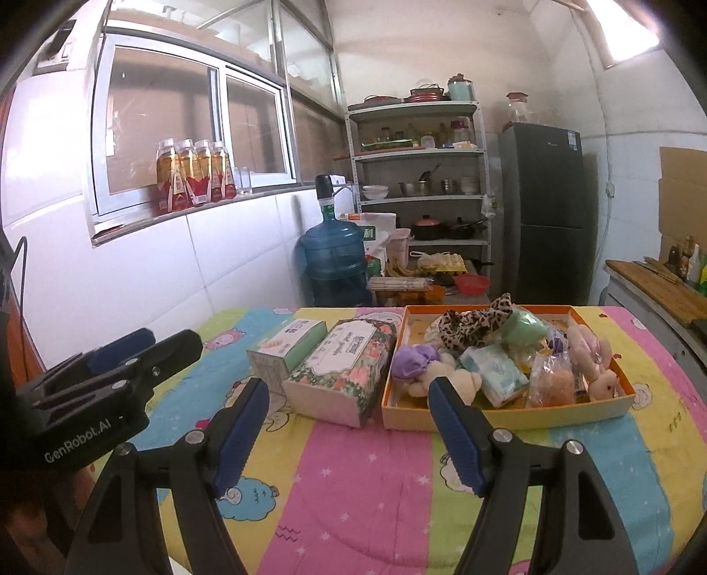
the leopard-print scrunchie @ (x=477, y=325) camera distance - 26.8 cm.
the purple scrunchie @ (x=413, y=361) depth (from camera) - 27.5 cm.
the floral tissue box @ (x=343, y=372) distance from lens - 26.6 cm.
the colourful striped cloth @ (x=354, y=496) depth (from camera) - 19.4 cm.
true distance the orange box @ (x=499, y=416) to the surface at (x=559, y=161) - 194.9 cm.
the dark fridge @ (x=546, y=212) camera range - 142.2 cm.
the orange box @ (x=499, y=416) range from camera - 21.1 cm.
